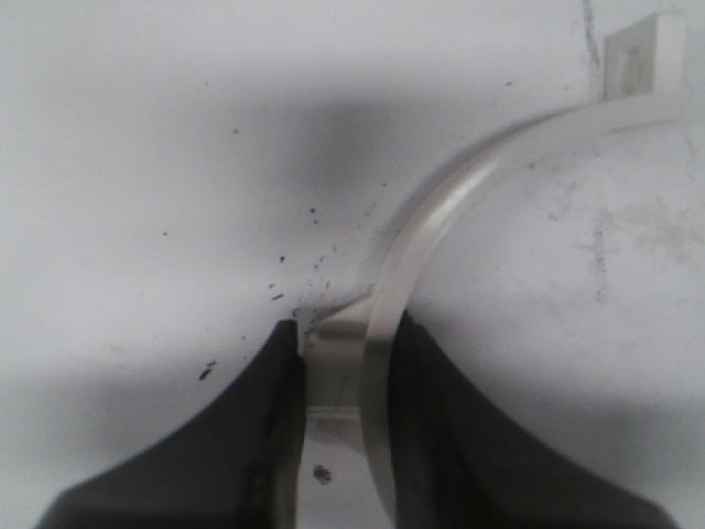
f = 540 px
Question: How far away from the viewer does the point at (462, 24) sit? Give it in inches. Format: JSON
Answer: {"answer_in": 4.8}

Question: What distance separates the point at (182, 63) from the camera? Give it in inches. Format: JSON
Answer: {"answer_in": 4.8}

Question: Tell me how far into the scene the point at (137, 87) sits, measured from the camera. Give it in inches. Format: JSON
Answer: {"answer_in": 4.9}

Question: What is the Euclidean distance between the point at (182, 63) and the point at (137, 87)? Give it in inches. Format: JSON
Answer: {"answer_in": 0.5}

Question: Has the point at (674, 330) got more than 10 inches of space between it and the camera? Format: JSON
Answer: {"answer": false}

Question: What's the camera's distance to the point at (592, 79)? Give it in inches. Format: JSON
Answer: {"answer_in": 4.8}

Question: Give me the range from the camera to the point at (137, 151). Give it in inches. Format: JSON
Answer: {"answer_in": 4.9}

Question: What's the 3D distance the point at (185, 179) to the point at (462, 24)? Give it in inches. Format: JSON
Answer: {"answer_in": 2.8}

